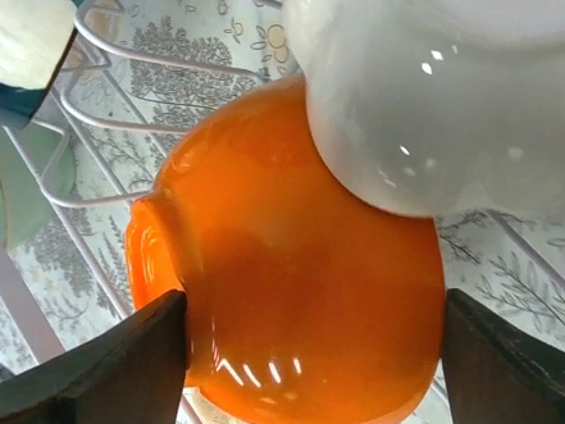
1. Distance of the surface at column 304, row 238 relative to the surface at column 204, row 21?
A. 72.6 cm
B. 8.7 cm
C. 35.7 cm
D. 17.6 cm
D
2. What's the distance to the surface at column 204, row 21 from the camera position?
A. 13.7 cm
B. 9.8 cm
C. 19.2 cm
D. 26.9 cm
D
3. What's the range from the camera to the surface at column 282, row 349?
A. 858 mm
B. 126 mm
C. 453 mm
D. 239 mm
B
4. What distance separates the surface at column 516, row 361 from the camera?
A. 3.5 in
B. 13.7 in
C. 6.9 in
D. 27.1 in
A
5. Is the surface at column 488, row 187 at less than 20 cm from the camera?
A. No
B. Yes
B
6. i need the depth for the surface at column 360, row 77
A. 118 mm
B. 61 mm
A
